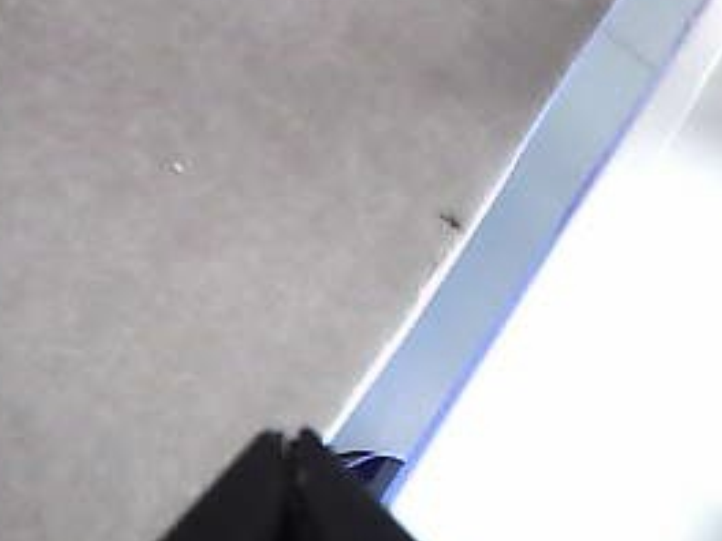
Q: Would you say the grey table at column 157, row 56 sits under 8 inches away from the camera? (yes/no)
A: no
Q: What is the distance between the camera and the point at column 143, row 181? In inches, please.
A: about 16.2 inches
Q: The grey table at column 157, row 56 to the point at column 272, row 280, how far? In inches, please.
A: about 3.6 inches
